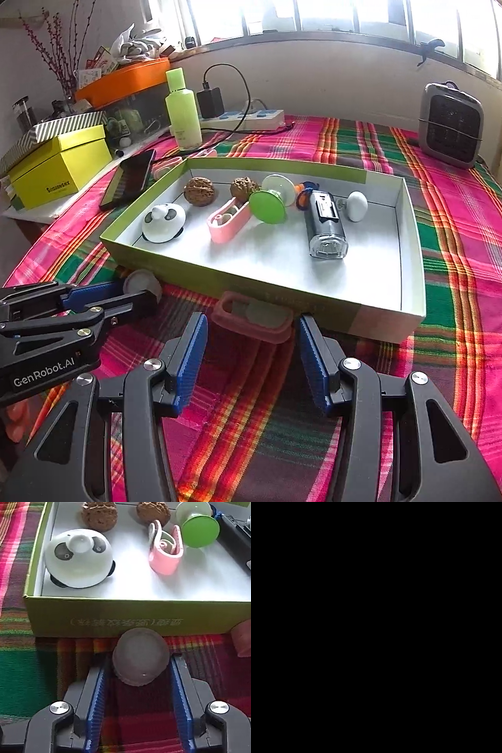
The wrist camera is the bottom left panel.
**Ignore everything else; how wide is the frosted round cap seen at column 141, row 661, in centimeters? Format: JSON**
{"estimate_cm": 3}

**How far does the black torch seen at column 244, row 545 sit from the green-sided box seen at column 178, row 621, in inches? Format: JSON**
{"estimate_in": 4}

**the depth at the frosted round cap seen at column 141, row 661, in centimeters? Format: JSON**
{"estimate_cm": 11}

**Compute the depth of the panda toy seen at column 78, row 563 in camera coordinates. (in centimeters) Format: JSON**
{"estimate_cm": 15}

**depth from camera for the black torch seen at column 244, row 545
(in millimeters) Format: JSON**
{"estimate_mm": 195}

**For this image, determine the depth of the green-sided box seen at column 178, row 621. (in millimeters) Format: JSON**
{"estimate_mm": 130}

